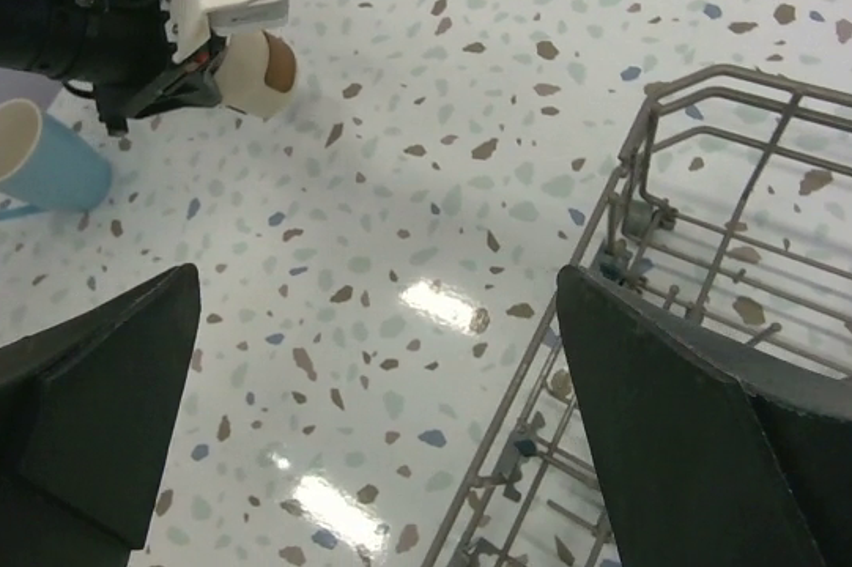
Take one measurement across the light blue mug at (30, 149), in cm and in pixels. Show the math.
True size ≈ 9.7 cm
Opposite edges: (25, 100), (36, 208)
Apparent size = √((36 - 25)² + (208 - 100)²) = 109 px
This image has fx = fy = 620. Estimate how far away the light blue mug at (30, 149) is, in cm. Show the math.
Depth = focal length · true size / apparent size = 620 · 9.7 / 109 = 55.2 cm
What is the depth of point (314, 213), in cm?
52.9
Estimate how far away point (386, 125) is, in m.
0.539
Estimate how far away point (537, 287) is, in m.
0.448
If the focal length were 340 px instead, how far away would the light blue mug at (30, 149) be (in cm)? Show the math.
Depth = focal length · true size / apparent size = 340 · 9.7 / 109 = 30.3 cm
